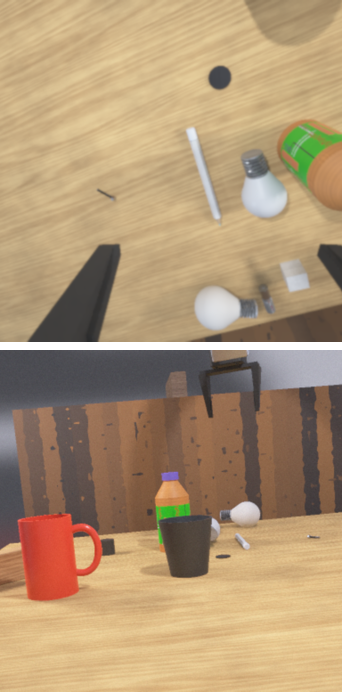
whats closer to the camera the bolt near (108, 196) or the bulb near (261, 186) the bulb
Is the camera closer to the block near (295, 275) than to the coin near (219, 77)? nope
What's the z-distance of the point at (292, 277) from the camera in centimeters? 36.2 centimetres
